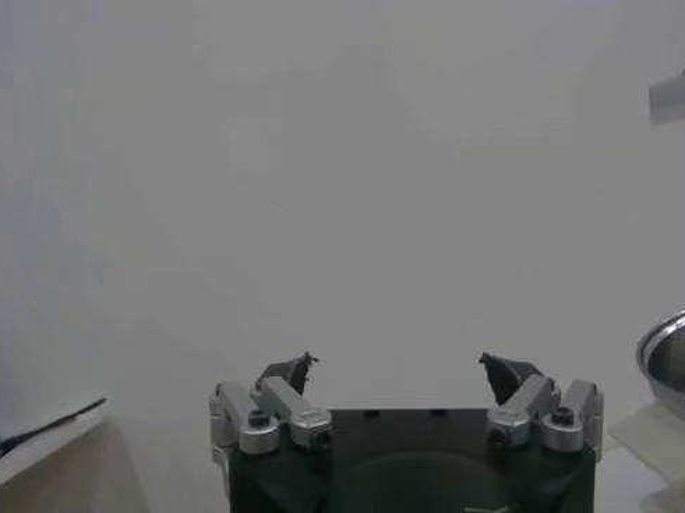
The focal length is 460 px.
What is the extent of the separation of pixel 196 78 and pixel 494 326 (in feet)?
1.742

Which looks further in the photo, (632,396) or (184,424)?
(184,424)

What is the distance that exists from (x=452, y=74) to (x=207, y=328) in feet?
1.615

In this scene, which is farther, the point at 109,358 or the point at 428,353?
the point at 109,358

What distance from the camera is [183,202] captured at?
664mm

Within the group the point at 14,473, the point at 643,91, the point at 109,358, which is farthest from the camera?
the point at 109,358

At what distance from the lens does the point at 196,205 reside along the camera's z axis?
2.170 ft

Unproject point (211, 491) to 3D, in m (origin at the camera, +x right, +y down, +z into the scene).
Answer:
(-0.205, 0.369, 0.730)

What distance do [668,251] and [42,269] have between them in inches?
34.90

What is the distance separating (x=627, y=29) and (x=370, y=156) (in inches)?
14.01

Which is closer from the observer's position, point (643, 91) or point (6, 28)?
point (643, 91)

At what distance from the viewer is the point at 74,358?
28.60 inches

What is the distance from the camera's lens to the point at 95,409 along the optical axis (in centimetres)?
73.6

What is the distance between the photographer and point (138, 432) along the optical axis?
0.733m

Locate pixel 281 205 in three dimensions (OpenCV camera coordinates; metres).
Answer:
(-0.084, -0.070, 0.643)

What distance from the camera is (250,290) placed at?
668 millimetres

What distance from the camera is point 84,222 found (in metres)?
0.689

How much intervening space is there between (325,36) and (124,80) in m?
0.285

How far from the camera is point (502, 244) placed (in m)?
0.604

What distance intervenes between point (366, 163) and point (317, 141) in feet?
0.238

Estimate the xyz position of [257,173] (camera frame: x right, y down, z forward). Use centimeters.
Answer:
(-11.6, -11.4, 64.2)

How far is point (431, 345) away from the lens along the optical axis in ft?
2.096

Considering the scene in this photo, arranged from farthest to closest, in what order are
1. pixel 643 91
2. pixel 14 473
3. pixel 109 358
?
pixel 109 358, pixel 14 473, pixel 643 91
